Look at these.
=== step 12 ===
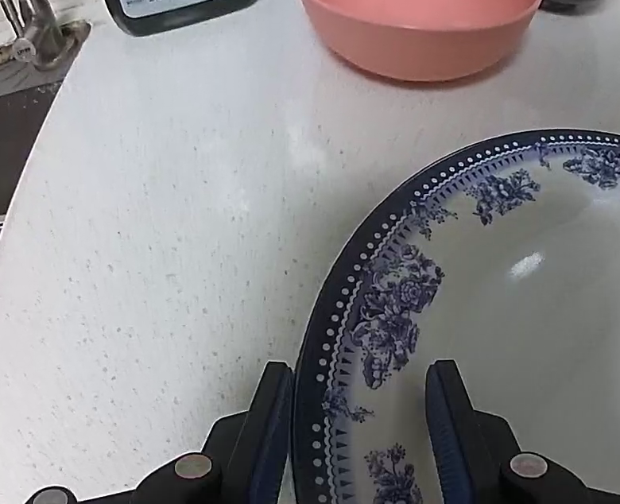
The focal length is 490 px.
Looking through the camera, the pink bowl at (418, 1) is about 0.258 meters away.
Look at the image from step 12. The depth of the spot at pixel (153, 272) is 0.196 meters.
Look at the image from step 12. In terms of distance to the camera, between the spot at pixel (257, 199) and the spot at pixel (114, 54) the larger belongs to the spot at pixel (114, 54).
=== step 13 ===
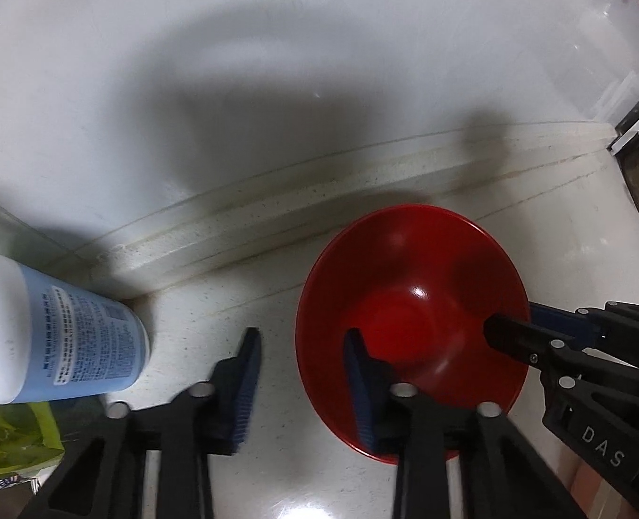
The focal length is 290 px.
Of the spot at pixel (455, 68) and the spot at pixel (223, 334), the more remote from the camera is the spot at pixel (223, 334).
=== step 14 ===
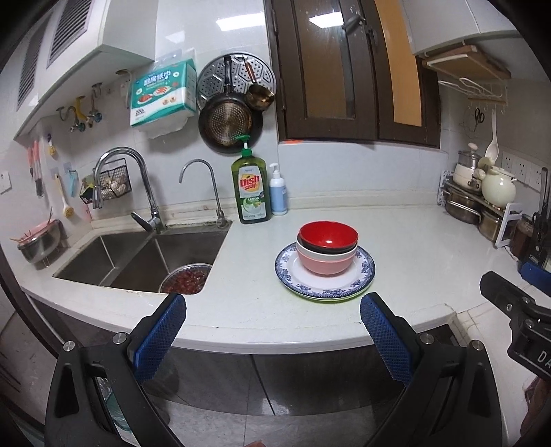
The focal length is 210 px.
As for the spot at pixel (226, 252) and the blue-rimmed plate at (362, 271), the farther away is the spot at pixel (226, 252).
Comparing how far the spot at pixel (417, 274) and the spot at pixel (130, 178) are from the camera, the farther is the spot at pixel (130, 178).
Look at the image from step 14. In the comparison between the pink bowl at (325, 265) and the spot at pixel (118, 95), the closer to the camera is the pink bowl at (325, 265).
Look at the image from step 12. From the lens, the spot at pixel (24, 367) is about 0.178 meters away.
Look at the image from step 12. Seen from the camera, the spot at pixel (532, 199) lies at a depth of 0.159 meters.
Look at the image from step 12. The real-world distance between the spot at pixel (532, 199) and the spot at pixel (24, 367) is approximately 0.213 meters.
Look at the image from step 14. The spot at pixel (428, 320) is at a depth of 0.288 meters.
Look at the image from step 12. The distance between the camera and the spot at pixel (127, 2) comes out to 0.267 meters.
